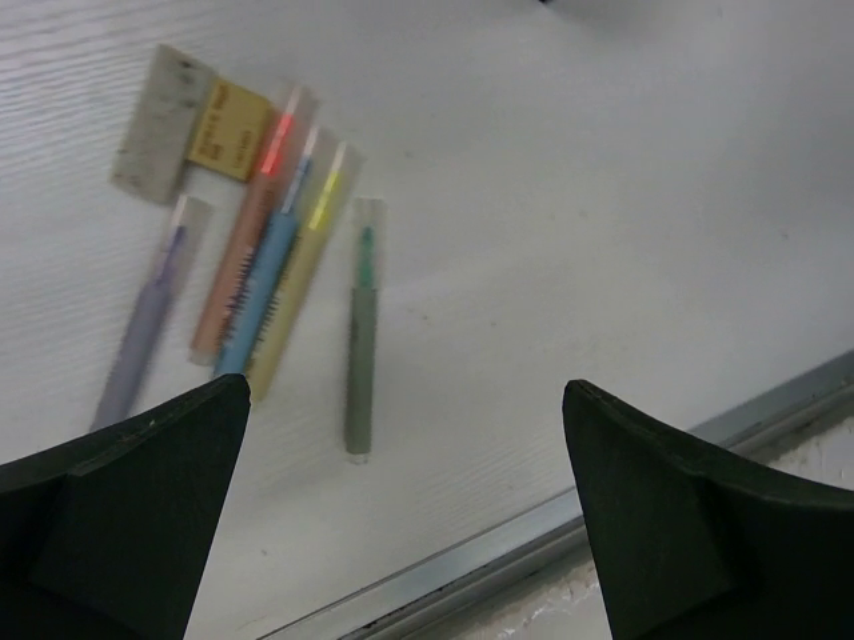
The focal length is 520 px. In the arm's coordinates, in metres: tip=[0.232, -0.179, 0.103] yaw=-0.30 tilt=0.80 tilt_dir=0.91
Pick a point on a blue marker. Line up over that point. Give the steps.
Blue marker: pixel (268, 286)
Where the gripper would land: (341, 338)
Gap right in the picture ≈ -0.030 m
Gap up in the picture ≈ 0.024 m
Picture right, in the arm's axes = (cos(yaw), sin(yaw)) = (cos(-0.30), sin(-0.30)) = (0.955, -0.296)
Picture up, in the arm's axes = (-sin(yaw), cos(yaw)) = (0.296, 0.955)
Move = gap right * picture right + gap up * picture up = -0.030 * (0.955, -0.296) + 0.024 * (0.296, 0.955) = (-0.022, 0.032) m
Target = tip + move = (0.232, -0.179) + (-0.022, 0.032) = (0.210, -0.147) m
Distance to move = sqrt((-0.022)^2 + 0.032^2) = 0.039 m
Lined up to begin with (within 0.02 m)? 0.039 >= 0.02, so no
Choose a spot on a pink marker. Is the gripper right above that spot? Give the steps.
Pink marker: pixel (243, 255)
Where the gripper would land: (341, 338)
Gap right in the picture ≈ -0.040 m
Gap up in the picture ≈ 0.037 m
Picture right, in the arm's axes = (cos(yaw), sin(yaw)) = (cos(-0.30), sin(-0.30)) = (0.955, -0.296)
Picture up, in the arm's axes = (-sin(yaw), cos(yaw)) = (0.296, 0.955)
Move = gap right * picture right + gap up * picture up = -0.040 * (0.955, -0.296) + 0.037 * (0.296, 0.955) = (-0.027, 0.047) m
Target = tip + move = (0.232, -0.179) + (-0.027, 0.047) = (0.205, -0.132) m
Distance to move = sqrt((-0.027)^2 + 0.047^2) = 0.054 m
Lined up (within 0.02 m)? 0.054 >= 0.02, so no
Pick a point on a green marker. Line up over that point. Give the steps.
Green marker: pixel (358, 340)
Where the gripper would land: (341, 338)
Gap right in the picture ≈ 0.008 m
Gap up in the picture ≈ -0.001 m
Picture right, in the arm's axes = (cos(yaw), sin(yaw)) = (cos(-0.30), sin(-0.30)) = (0.955, -0.296)
Picture up, in the arm's axes = (-sin(yaw), cos(yaw)) = (0.296, 0.955)
Move = gap right * picture right + gap up * picture up = 0.008 * (0.955, -0.296) + (-0.001) * (0.296, 0.955) = (0.007, -0.003) m
Target = tip + move = (0.232, -0.179) + (0.007, -0.003) = (0.239, -0.182) m
Distance to move = sqrt(0.007^2 + (-0.003)^2) = 0.008 m
Lined up to begin with (within 0.02 m)? 0.008 < 0.02, so yes
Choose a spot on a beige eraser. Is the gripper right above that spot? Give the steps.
Beige eraser: pixel (162, 120)
Where the gripper would land: (341, 338)
Gap right in the picture ≈ -0.066 m
Gap up in the picture ≈ 0.085 m
Picture right, in the arm's axes = (cos(yaw), sin(yaw)) = (cos(-0.30), sin(-0.30)) = (0.955, -0.296)
Picture up, in the arm's axes = (-sin(yaw), cos(yaw)) = (0.296, 0.955)
Move = gap right * picture right + gap up * picture up = -0.066 * (0.955, -0.296) + 0.085 * (0.296, 0.955) = (-0.038, 0.101) m
Target = tip + move = (0.232, -0.179) + (-0.038, 0.101) = (0.194, -0.078) m
Distance to move = sqrt((-0.038)^2 + 0.101^2) = 0.108 m
Lined up (within 0.02 m)? 0.108 >= 0.02, so no
